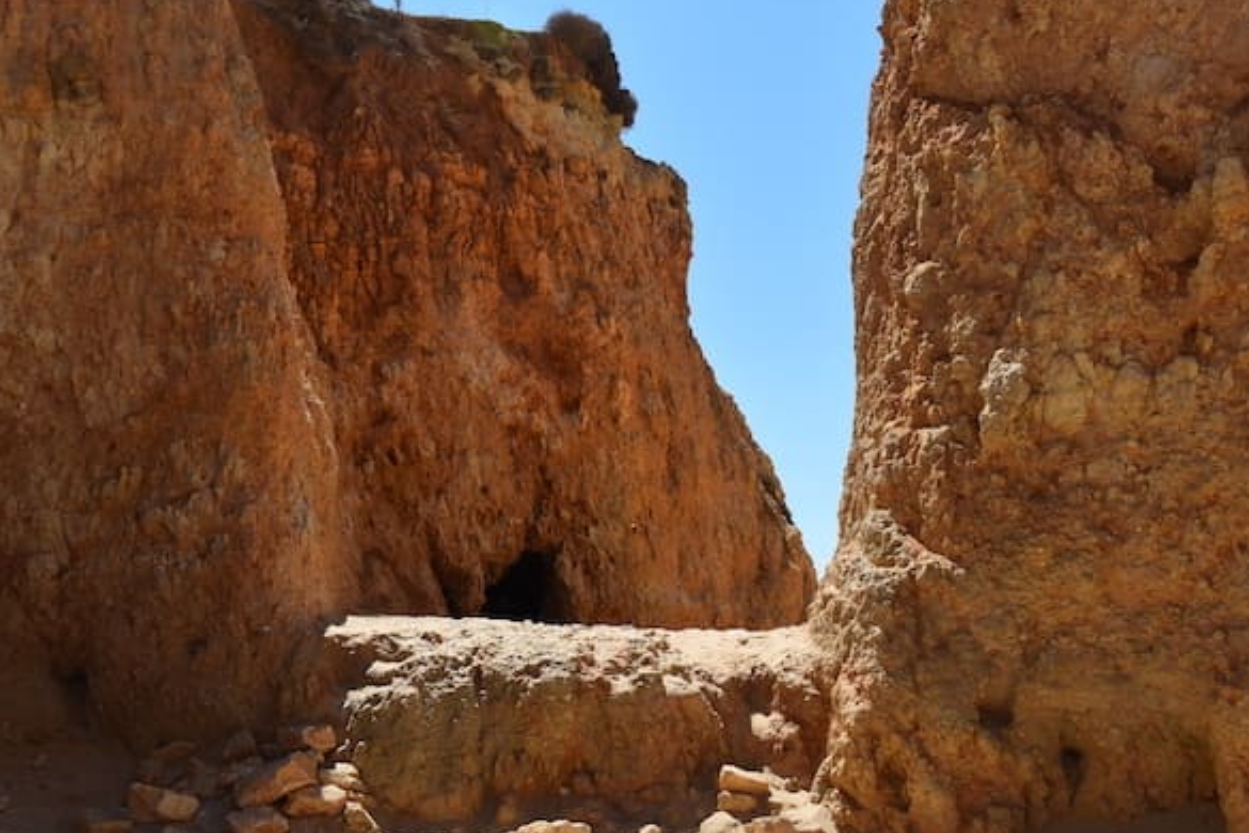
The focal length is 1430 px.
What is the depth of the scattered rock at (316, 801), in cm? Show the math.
Edge pixels: (284, 803), (348, 799)
Actual size ≈ 33.4 cm
Size in the image = √((348 - 284)² + (803 - 799)²) = 64 px
Distance from the camera = focal length · actual size / size in the image = 1430 · 33.4 / 64 = 746.3 cm
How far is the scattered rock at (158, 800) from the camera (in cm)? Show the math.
Edge pixels: (126, 795), (198, 811)
Actual size ≈ 38.2 cm
Size in the image = √((198 - 126)² + (811 - 795)²) = 74 px
Distance from the camera = focal length · actual size / size in the image = 1430 · 38.2 / 74 = 738.2 cm
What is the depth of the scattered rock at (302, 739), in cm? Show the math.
Edge pixels: (274, 739), (339, 739)
Actual size ≈ 35.7 cm
Size in the image = 339 - 274 = 65 px
Distance from the camera = focal length · actual size / size in the image = 1430 · 35.7 / 65 = 785.4 cm
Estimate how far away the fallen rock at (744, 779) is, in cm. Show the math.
Edge pixels: (717, 777), (772, 787)
Actual size ≈ 29.1 cm
Size in the image = √((772 - 717)² + (787 - 777)²) = 56 px
Distance from the camera = focal length · actual size / size in the image = 1430 · 29.1 / 56 = 743.1 cm
